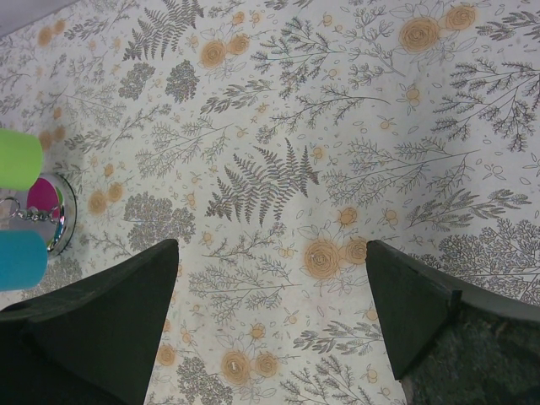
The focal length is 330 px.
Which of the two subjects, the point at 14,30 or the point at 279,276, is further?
the point at 14,30

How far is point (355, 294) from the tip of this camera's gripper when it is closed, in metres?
0.238

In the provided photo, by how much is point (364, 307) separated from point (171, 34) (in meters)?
0.463

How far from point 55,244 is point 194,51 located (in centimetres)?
37.0

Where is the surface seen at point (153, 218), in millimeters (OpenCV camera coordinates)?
(-170, 18, 471)

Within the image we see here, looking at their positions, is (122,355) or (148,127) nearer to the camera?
(122,355)

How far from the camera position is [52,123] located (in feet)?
1.901

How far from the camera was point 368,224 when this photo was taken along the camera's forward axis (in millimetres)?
357

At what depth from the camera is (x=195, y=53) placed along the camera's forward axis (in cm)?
46.9

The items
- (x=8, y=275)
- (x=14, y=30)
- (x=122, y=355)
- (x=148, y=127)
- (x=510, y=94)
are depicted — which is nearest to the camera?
(x=122, y=355)

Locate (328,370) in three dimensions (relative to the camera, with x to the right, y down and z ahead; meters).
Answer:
(0.061, 0.180, 0.359)

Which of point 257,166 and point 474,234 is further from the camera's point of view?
point 257,166

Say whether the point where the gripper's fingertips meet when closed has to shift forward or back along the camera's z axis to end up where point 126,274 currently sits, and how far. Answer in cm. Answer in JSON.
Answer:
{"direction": "back", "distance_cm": 4.9}

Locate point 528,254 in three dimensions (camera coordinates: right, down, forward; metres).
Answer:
(0.234, 0.044, 0.299)

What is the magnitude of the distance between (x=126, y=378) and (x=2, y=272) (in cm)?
41.2

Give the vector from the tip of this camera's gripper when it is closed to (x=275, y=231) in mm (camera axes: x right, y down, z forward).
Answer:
(4, 12, 248)

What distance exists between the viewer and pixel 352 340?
353 mm

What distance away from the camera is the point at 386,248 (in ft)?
0.422

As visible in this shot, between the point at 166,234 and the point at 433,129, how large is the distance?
1.169 feet

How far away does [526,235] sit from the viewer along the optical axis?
0.988 feet

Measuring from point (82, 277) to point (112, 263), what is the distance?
6.9cm

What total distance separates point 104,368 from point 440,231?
32.3 centimetres

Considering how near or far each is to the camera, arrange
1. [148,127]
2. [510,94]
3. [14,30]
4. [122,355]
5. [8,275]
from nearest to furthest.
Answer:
[122,355]
[510,94]
[8,275]
[148,127]
[14,30]

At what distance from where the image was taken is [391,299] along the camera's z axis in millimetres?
117

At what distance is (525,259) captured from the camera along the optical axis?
0.300 metres

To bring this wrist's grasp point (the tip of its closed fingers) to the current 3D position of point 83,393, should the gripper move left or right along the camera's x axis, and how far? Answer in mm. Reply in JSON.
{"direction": "left", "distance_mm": 45}

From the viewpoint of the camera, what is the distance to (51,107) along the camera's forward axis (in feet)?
1.914
